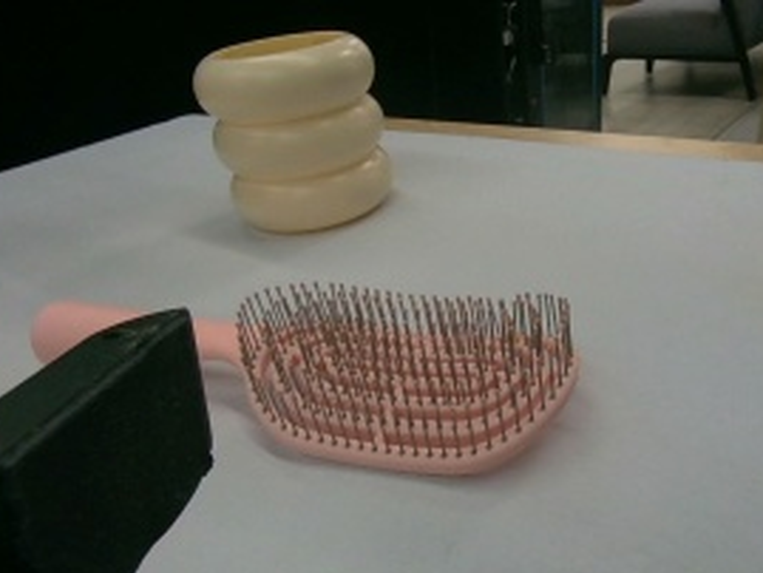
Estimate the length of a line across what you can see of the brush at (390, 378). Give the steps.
True span ≈ 11.4 cm
Endpoints: (242, 372), (571, 387)
Span in pixels = √((571 − 242)² + (387 − 372)²) = 329 px
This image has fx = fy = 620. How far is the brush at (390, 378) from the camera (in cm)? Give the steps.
Depth = focal length × true span / span in pixels = 620 × 11.4 / 329 = 21.5 cm
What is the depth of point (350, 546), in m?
0.17
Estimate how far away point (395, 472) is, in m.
0.20
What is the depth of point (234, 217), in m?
0.41
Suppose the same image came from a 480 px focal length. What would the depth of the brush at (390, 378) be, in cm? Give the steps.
Depth = focal length × true span / span in pixels = 480 × 11.4 / 329 = 16.6 cm
